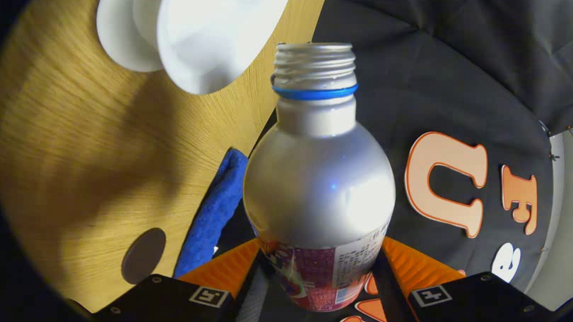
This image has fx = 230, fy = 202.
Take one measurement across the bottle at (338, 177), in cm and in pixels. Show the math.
Real span ≈ 5.9 cm
Edges: (244, 177), (393, 177)
Span in pixels = 393 − 244 = 149 px
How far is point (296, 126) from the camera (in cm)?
7.8
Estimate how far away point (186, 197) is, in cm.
24.3
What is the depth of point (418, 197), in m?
0.49
